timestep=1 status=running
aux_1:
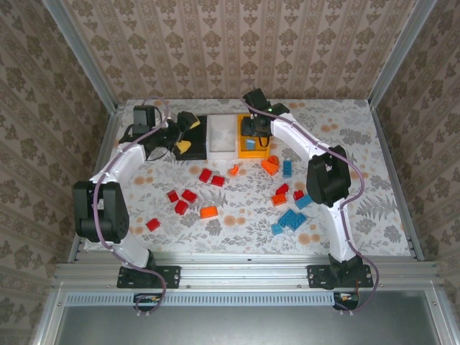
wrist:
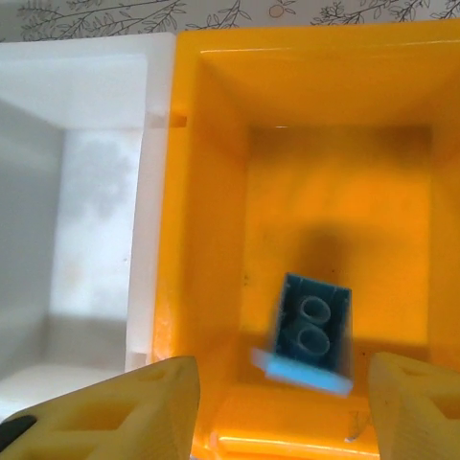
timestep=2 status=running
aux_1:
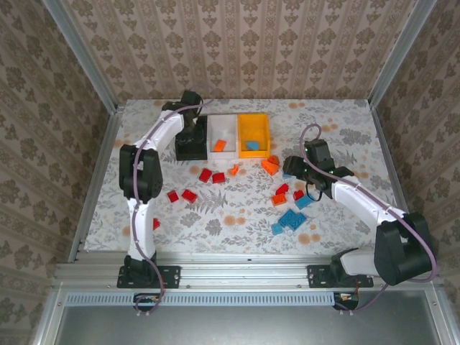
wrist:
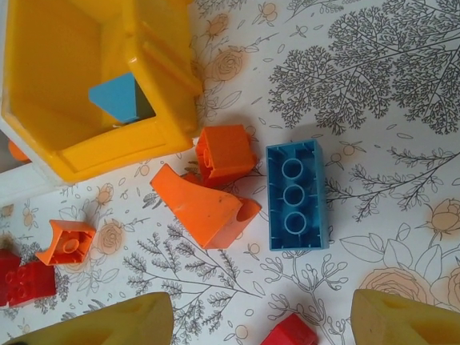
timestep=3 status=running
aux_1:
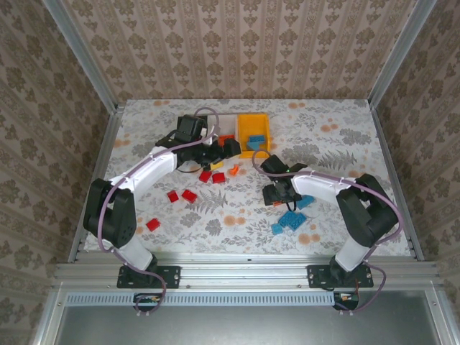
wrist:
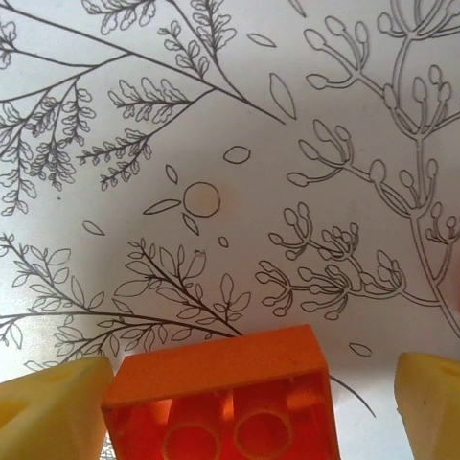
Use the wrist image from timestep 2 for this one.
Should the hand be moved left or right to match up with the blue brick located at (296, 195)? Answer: Measured against the claw, the blue brick located at (296, 195) lies right.
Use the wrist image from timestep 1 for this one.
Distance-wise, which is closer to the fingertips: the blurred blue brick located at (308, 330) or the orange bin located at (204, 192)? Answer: The fingertips lie closer to one of the blurred blue brick located at (308, 330) and the orange bin located at (204, 192): the blurred blue brick.
